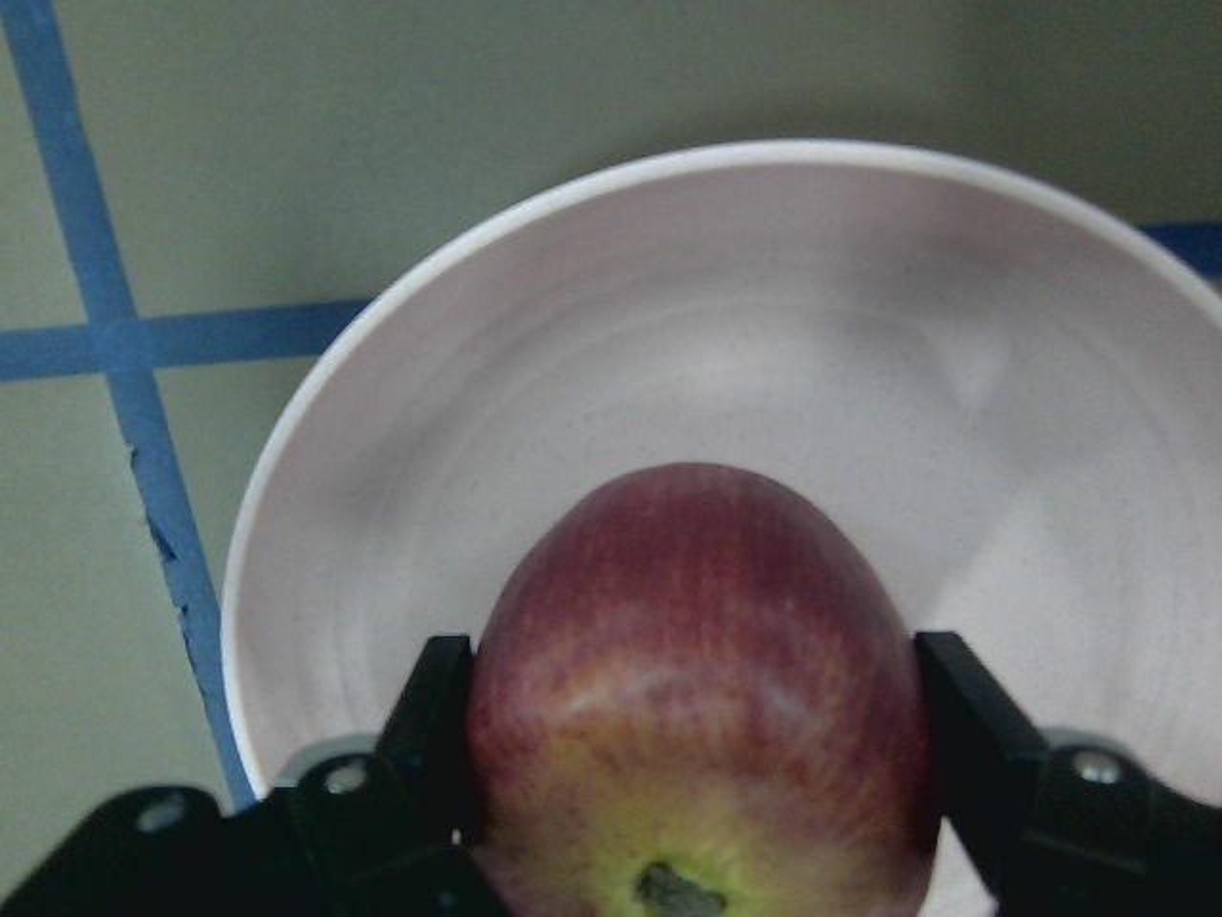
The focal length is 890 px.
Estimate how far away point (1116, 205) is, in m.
0.151
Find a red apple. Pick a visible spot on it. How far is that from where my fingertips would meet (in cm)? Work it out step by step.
Where the fingertips would meet: at (691, 671), depth ≈ 15.9 cm
Red apple: at (697, 736), depth ≈ 11.0 cm
Forward = object depth - fingertip depth = 11.0 - 15.9 = -4.9 cm
Right of the fingertips ≈ -0.3 cm
Down from the fingertips ≈ -0.4 cm
Distance = √(forward² + right² + down²) = √((-4.9)² + (-0.3)² + (-0.4)²) = 4.9 cm
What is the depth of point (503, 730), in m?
0.118
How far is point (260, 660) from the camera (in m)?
0.169
